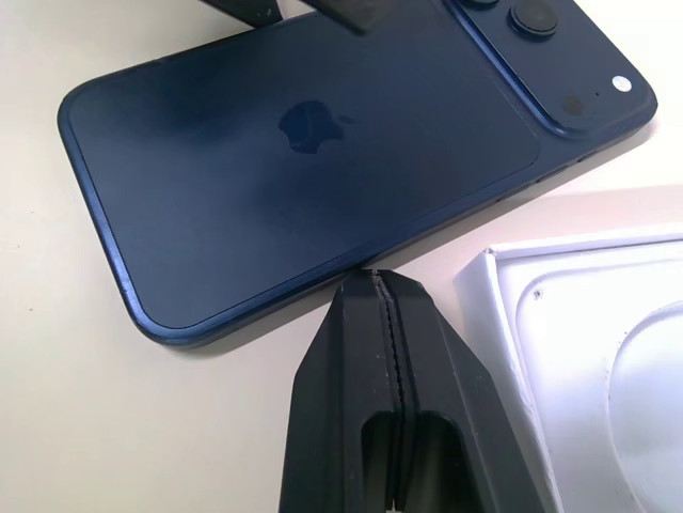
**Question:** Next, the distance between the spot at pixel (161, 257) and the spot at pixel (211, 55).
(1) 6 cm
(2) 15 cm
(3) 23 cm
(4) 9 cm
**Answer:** 1

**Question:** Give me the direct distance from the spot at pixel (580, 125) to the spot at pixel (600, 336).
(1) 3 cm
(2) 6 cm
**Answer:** 2

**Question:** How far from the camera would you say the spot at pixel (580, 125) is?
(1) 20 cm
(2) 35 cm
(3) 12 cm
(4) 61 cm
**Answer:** 3

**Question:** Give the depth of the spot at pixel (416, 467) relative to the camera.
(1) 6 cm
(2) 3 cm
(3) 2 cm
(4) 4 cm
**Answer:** 1

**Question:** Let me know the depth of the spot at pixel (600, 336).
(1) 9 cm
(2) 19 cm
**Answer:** 1

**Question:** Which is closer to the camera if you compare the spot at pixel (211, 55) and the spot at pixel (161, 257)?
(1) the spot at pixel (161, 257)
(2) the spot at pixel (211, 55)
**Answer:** 1

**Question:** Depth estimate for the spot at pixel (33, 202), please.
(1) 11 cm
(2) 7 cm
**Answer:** 1

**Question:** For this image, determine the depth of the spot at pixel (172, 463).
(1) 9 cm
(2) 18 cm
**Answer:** 1

